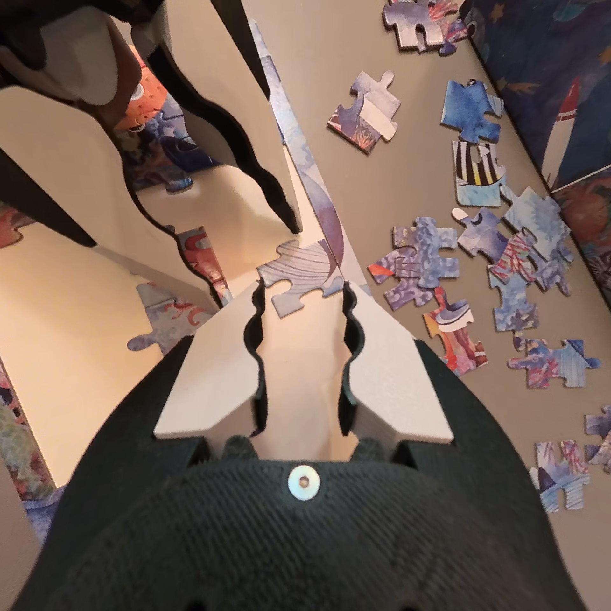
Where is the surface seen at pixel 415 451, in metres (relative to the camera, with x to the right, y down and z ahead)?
(0.025, 0.034, 0.059)

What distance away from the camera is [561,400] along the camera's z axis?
185 millimetres

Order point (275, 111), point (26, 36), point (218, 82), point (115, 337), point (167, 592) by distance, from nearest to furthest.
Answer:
point (167, 592) → point (26, 36) → point (218, 82) → point (115, 337) → point (275, 111)

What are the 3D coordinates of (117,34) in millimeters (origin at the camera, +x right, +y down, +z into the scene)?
(-71, -102, 97)

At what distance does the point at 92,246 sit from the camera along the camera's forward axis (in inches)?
3.46

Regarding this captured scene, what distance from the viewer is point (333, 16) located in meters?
0.176

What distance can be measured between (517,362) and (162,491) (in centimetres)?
22.0

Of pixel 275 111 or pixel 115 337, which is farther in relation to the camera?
pixel 275 111

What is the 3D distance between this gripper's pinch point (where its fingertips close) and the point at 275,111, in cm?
11.3

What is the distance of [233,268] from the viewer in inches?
6.11

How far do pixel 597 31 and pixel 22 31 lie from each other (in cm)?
26.2

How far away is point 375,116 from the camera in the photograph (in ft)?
0.570

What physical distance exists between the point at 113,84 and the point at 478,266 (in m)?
0.219

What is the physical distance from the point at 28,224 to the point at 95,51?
0.347 feet

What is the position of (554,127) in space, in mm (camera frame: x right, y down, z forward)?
(170, -122, 175)

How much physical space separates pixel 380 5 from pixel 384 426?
27.2 centimetres

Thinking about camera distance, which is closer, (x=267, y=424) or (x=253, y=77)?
(x=253, y=77)

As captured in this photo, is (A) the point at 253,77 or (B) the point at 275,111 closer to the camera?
(A) the point at 253,77

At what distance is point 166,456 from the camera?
5.8cm

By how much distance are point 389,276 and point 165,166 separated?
0.155m

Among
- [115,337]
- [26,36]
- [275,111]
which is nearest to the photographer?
[26,36]

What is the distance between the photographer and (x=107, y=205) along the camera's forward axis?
86mm

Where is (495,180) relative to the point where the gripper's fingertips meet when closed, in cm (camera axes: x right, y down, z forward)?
(13.8, -7.6, 3.4)

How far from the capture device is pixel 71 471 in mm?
135

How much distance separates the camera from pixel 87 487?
0.052 m

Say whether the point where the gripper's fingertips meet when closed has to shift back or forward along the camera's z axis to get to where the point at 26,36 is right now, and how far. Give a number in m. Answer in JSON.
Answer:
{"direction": "back", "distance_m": 0.087}

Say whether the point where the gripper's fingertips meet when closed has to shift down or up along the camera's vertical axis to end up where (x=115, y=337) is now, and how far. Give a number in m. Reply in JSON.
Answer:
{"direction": "down", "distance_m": 0.032}
